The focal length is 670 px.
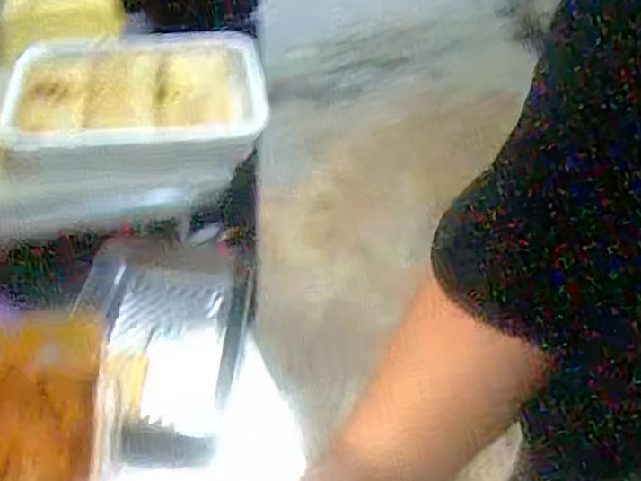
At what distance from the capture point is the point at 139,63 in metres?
0.78

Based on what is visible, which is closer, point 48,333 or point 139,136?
point 48,333

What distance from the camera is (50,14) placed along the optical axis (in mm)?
876

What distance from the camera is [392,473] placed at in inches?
17.53

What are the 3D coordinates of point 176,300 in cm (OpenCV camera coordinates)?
(-17.0, 7.0, 77.9)

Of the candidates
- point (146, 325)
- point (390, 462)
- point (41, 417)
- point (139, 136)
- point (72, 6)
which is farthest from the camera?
point (72, 6)

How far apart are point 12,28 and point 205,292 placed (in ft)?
1.62

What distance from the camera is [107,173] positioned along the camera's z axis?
70.2cm

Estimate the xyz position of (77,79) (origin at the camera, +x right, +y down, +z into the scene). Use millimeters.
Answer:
(-281, -188, 757)

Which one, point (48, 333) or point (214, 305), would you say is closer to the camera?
point (48, 333)

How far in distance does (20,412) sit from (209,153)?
328 mm

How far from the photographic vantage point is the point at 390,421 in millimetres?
447

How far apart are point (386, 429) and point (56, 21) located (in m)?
0.74

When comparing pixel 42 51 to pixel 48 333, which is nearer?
pixel 48 333

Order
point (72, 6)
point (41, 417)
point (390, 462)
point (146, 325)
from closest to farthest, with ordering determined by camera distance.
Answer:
point (390, 462)
point (41, 417)
point (146, 325)
point (72, 6)

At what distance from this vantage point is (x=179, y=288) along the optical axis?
778 millimetres

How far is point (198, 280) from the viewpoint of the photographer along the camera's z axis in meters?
0.78

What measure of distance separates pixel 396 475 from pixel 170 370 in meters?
0.39

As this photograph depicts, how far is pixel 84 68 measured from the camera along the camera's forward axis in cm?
76.6

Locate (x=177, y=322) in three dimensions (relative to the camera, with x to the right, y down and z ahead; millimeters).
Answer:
(-169, 97, 778)

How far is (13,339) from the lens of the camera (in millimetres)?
555

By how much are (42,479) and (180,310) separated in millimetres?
270
